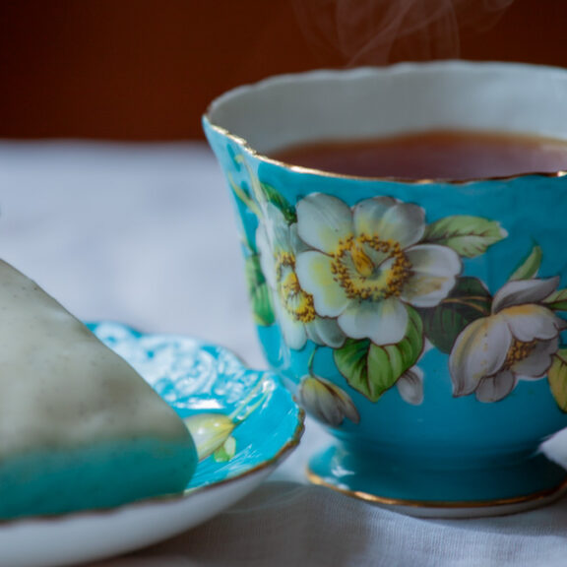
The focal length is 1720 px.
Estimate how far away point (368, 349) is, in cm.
33.4
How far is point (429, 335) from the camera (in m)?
0.328
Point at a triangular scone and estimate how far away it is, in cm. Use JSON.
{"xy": [14, 414], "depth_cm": 29.3}
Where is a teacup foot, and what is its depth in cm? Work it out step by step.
Position in the image: (443, 482)
Edge pixels: (308, 476), (566, 488)
Size in pixels = √((566 - 308)² + (488 - 476)²) = 258 px
Physical size ≈ 5.1 cm
Distance = focal length · physical size / size in pixels = 1720 · 5.1 / 258 = 34.0 cm
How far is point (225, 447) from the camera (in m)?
0.347
